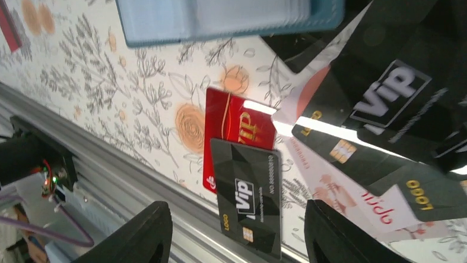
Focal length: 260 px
(1) With scissors working up from the picture's bottom, which of the black VIP card near (246, 164) or the red card near (237, 117) do they reach first?
Solution: The black VIP card
(2) If the photo were flipped upside down, which of the red card near (237, 117) or the black VIP card near (246, 164) would end up nearer the bottom edge?
Solution: The red card
